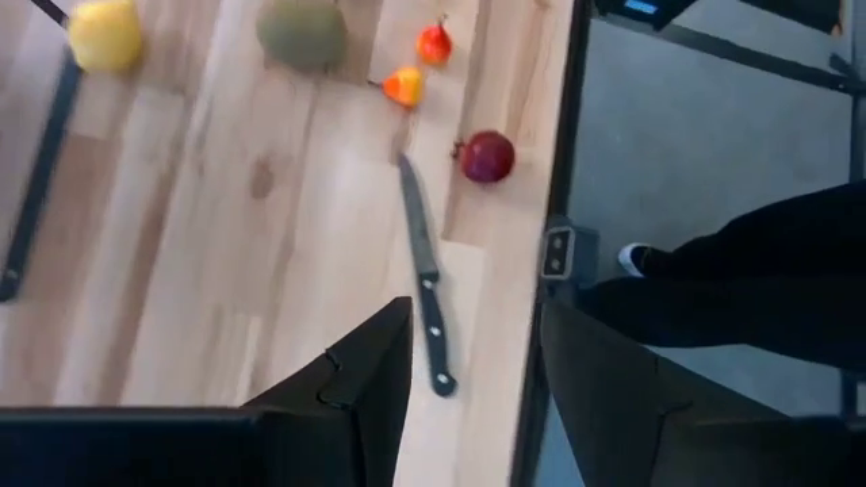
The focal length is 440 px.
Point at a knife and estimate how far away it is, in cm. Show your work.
Position in the image: (424, 264)
Endpoints: (408, 160), (446, 396)
Size in pixels = sqrt((446 - 408)^2 + (396 - 160)^2) = 239 px
True size ≈ 20.6 cm
Distance = focal length * true size / size in pixels = 440 * 20.6 / 239 = 37.9 cm
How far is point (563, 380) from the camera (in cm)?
8.8
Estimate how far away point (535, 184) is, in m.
0.410
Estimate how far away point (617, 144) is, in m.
1.415
